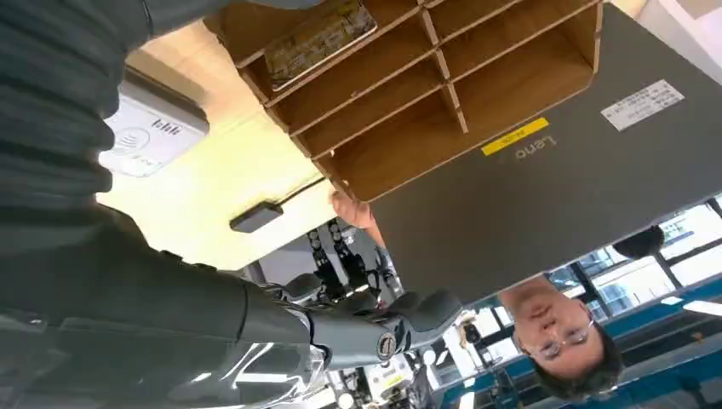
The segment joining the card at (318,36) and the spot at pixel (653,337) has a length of 511cm.
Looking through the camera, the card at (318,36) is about 17cm away.
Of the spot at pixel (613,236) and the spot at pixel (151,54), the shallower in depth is the spot at pixel (151,54).
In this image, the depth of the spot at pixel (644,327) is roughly 396cm.
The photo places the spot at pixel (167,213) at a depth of 45cm.
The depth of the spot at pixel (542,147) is 39cm.
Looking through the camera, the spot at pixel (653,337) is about 391cm away.
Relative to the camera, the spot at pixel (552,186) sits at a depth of 37cm.
